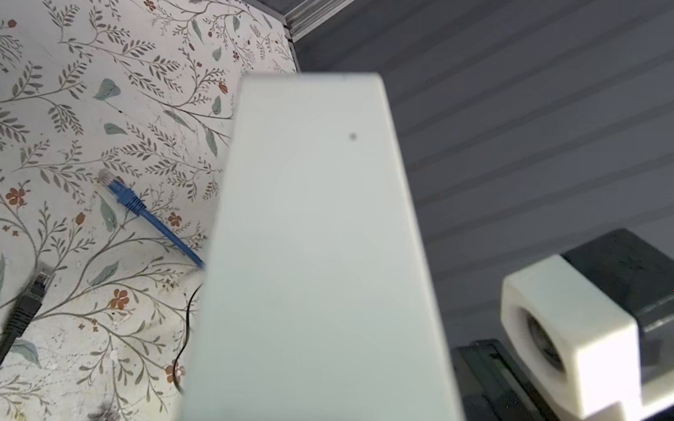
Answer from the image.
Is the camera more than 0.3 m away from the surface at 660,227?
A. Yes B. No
A. Yes
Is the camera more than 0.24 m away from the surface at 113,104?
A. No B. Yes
B. Yes
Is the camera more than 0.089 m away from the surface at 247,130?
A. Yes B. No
B. No
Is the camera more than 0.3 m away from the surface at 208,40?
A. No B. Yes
B. Yes
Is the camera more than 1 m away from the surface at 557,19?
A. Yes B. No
B. No
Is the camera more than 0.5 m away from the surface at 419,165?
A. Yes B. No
A. Yes
